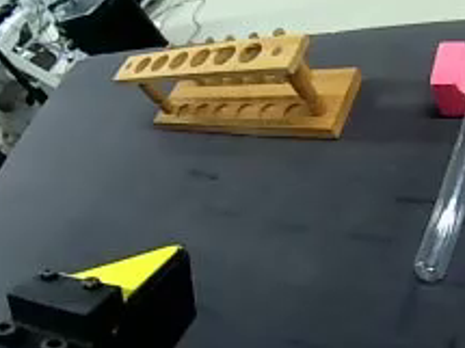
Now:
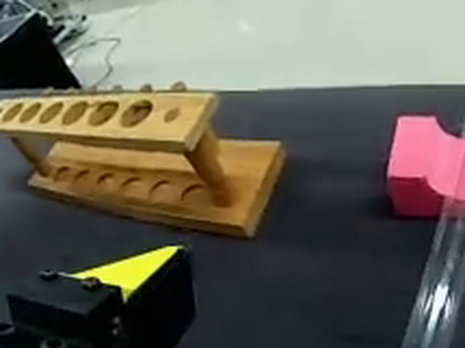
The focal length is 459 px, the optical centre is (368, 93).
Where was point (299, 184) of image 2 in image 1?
[372, 97]
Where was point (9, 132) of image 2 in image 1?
[140, 80]
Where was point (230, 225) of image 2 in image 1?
[322, 129]
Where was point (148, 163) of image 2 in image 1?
[256, 92]
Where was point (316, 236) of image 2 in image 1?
[383, 133]
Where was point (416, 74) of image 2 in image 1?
out of view
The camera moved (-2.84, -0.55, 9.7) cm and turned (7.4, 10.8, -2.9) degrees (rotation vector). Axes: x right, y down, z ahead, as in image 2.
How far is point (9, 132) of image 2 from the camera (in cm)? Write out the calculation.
Same point in image 1: (140, 80)
Lens distortion: too large to triangulate
Estimated depth: about 25.9 cm
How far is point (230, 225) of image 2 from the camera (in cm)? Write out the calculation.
Same point in image 1: (322, 129)
Lens distortion: too large to triangulate
Estimated depth: about 25.2 cm
